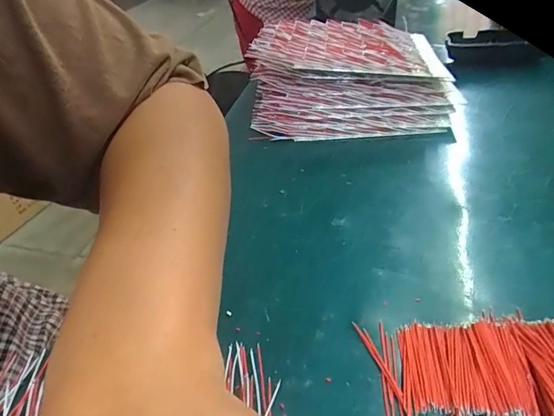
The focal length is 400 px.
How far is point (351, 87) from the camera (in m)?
0.374
